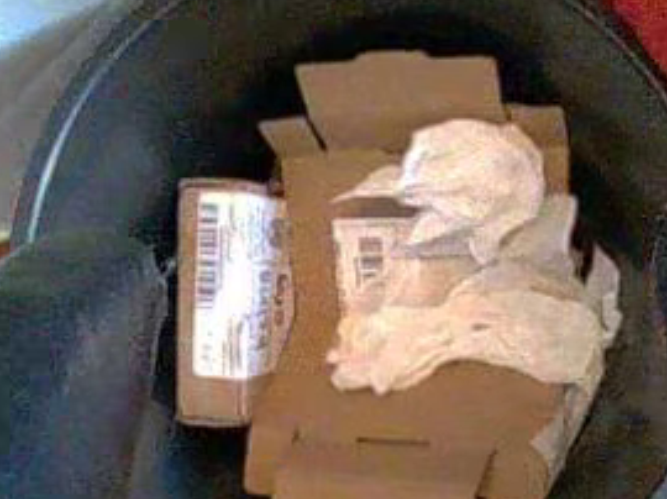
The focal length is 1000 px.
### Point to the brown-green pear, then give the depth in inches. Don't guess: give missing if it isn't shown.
missing

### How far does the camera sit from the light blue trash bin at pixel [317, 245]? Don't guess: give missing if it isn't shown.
missing

### Can the camera see the black round bin right now? True or false?
True.

### Tell me the distance between the camera and the point at [589, 176].
18.9 inches.

